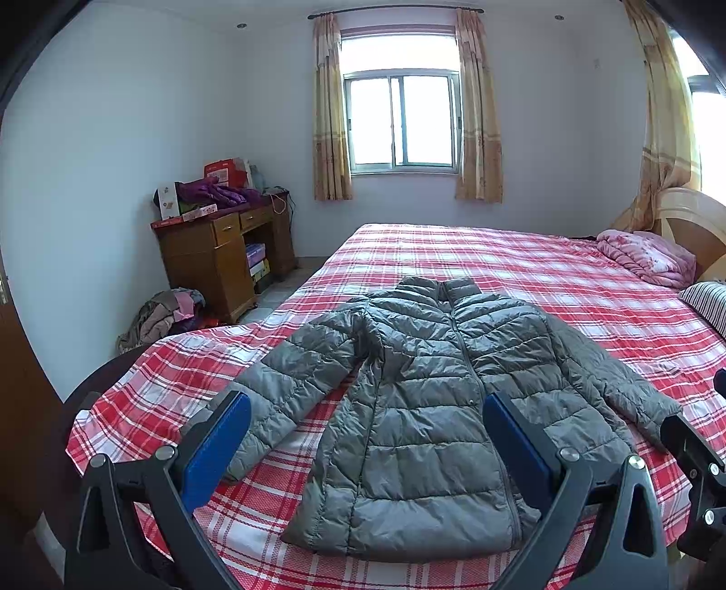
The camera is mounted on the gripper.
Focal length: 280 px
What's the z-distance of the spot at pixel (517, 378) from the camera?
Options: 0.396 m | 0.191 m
0.396 m
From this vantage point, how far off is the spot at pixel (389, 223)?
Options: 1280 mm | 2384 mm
2384 mm
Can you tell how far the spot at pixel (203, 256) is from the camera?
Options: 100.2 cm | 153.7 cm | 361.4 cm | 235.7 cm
153.7 cm
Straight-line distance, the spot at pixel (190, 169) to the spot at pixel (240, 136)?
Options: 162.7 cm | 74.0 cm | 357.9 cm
74.0 cm
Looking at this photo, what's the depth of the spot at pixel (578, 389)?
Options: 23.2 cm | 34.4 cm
34.4 cm
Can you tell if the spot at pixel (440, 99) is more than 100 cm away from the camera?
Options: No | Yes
Yes
